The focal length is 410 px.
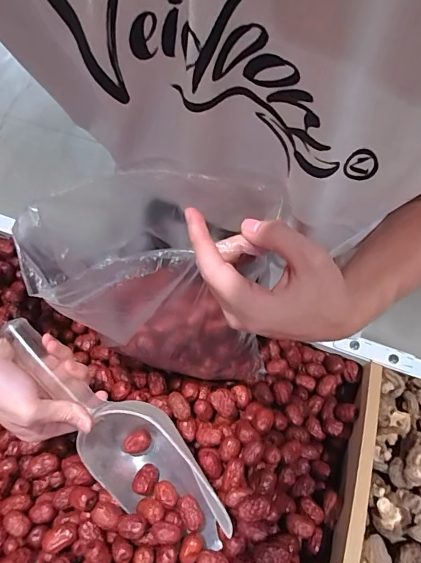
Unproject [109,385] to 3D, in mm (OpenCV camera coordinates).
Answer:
(-120, 126, 484)

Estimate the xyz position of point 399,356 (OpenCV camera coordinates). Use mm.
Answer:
(244, 97, 516)

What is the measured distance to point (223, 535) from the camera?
1.234 ft

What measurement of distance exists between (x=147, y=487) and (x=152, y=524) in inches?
1.37

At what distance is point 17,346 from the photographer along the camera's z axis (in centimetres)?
39.2

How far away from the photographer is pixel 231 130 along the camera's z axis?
278 mm

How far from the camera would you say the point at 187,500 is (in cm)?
38.1

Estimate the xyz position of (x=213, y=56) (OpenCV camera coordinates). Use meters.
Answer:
(0.002, -0.114, 0.216)

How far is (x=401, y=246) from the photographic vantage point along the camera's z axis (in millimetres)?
344

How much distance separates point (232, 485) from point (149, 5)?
0.401m

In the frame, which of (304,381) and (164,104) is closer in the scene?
(164,104)

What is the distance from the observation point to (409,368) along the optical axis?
0.513m

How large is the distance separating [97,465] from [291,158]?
1.121 ft

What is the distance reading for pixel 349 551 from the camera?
35.0cm

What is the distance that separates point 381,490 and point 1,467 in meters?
0.408

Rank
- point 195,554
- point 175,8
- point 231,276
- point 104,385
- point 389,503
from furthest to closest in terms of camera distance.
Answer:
point 104,385
point 389,503
point 195,554
point 231,276
point 175,8

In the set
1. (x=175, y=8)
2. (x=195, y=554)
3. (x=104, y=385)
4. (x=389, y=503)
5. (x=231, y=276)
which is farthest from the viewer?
(x=104, y=385)

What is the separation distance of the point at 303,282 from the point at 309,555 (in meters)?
0.287

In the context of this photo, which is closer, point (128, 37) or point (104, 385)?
point (128, 37)

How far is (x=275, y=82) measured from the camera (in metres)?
0.227

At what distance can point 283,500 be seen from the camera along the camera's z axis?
16.13 inches

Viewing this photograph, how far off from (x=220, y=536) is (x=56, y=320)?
1.123 feet

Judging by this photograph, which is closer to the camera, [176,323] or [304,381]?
[176,323]
